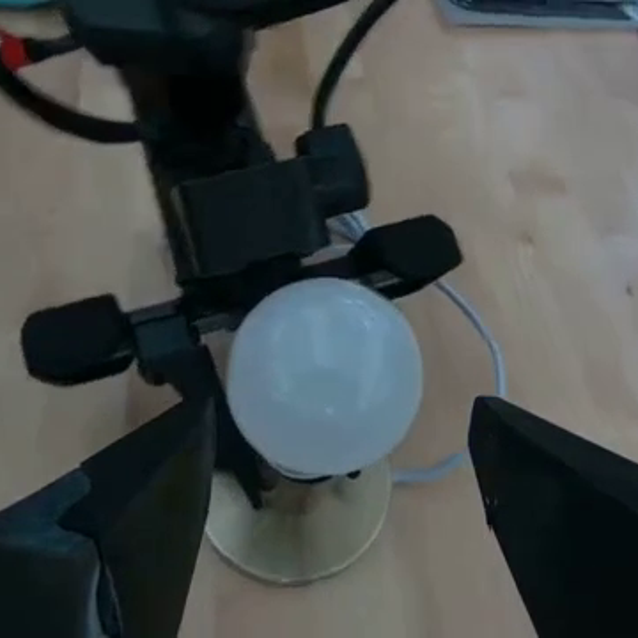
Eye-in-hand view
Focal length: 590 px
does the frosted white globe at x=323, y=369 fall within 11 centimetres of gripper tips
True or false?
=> true
